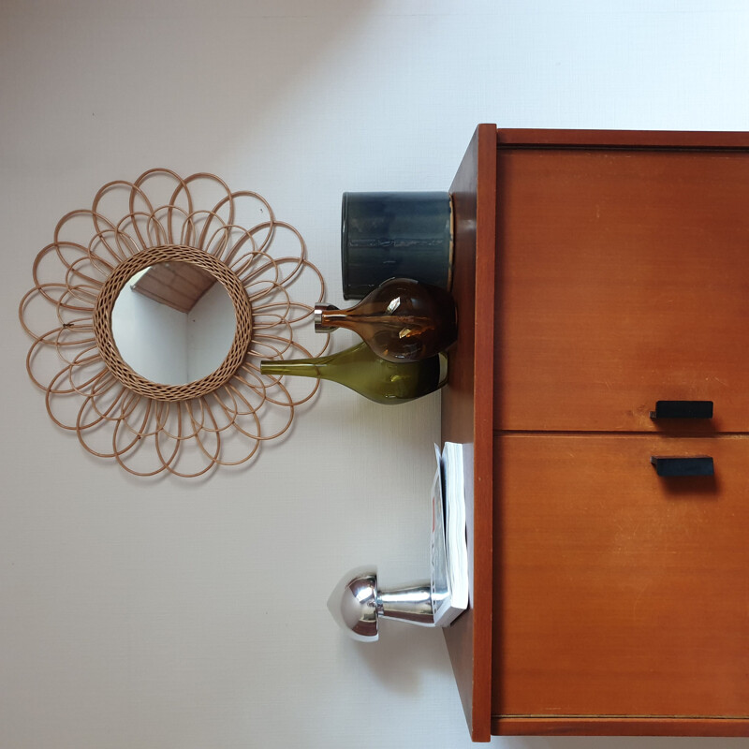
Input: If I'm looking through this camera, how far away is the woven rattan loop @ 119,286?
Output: It's about 156.4 cm away.
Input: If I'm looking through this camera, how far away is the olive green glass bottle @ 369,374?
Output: It's about 147.1 cm away.
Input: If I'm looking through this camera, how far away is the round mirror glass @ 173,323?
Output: It's about 155.4 cm away.
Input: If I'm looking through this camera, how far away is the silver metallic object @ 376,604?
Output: It's about 146.9 cm away.
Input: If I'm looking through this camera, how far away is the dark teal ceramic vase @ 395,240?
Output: It's about 138.3 cm away.
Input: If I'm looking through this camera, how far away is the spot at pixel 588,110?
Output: It's about 156.3 cm away.
